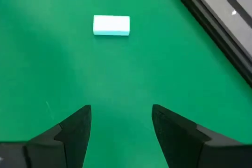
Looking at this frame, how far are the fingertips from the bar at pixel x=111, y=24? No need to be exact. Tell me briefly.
My estimate: 180 mm.
